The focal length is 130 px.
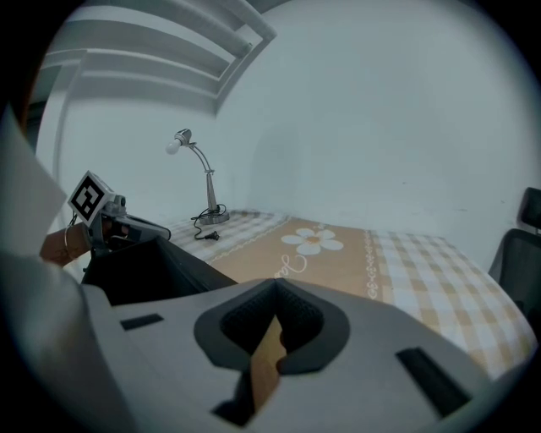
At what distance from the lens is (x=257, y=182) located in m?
0.65

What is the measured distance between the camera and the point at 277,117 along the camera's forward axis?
508mm

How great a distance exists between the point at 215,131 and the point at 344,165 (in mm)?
869

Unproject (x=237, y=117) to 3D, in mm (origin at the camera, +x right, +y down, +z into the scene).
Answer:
(-216, -576, 632)

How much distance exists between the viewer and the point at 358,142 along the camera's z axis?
1.208 feet

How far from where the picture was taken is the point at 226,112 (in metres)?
0.67

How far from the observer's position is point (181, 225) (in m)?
0.55

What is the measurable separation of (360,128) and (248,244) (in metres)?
0.55

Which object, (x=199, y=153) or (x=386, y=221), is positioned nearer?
(x=386, y=221)

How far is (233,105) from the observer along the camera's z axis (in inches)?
24.80

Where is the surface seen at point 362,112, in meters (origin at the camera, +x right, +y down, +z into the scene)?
(0.318, -0.370, 0.330)

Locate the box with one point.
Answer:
[144, 271]

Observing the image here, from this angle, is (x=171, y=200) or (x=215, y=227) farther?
(x=171, y=200)

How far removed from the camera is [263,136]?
0.57m

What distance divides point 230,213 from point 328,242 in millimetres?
537

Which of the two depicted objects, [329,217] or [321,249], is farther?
[329,217]

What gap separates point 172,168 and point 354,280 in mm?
918

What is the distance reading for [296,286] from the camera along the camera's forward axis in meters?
0.09
